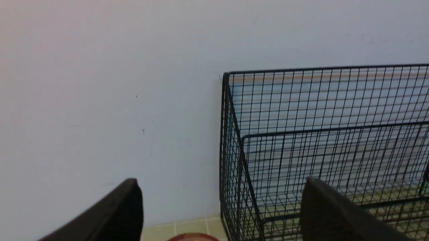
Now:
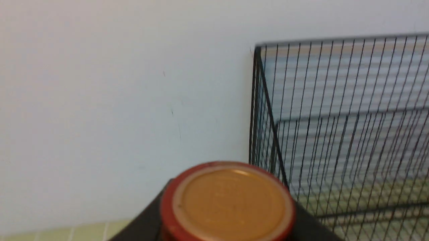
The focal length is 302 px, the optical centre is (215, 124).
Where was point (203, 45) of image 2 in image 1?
[176, 69]
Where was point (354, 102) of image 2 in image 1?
[316, 121]
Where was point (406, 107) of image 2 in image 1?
[363, 125]
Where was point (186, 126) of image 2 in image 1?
[160, 145]
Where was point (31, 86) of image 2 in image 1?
out of view
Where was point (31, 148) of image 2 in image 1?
out of view
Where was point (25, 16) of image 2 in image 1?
out of view
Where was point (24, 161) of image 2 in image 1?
out of view
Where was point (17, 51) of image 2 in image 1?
out of view
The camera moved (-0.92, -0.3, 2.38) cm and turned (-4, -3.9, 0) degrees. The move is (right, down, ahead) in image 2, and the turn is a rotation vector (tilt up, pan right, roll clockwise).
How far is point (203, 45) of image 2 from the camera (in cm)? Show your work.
Same point in image 1: (176, 69)
Lens distortion: small
Without the rotation = (176, 69) rotated by (4, 3.9, 0) degrees = (196, 47)
Disparity in x = 196 - 203 = -7 px, too small to triangulate
Estimated depth ≈ 32.6 cm
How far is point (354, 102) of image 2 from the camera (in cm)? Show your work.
Same point in image 1: (316, 121)
Lens distortion: small
Without the rotation = (316, 121) rotated by (4, 3.9, 0) degrees = (340, 100)
Disparity in x = 340 - 354 = -14 px
Pixels from centre = 340 - 215 = 125 px
Depth = (focal length * move right - pixels from centre * move ahead) / disparity = (302 * (-0.92) - 125 * 2.38) / (-14) = (-277.84 - 297.5) / (-14) = -575.34 / (-14) = 41.1 cm
